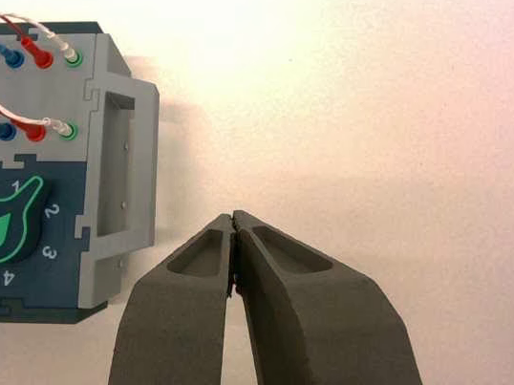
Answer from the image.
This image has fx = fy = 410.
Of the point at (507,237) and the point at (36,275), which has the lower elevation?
the point at (507,237)

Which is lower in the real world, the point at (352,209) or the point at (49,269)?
the point at (352,209)

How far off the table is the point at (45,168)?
about 87 mm

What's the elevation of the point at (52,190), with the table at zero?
about 87 mm

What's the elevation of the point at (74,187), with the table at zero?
about 87 mm

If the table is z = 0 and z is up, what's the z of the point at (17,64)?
about 89 mm

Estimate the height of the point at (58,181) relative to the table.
about 87 mm

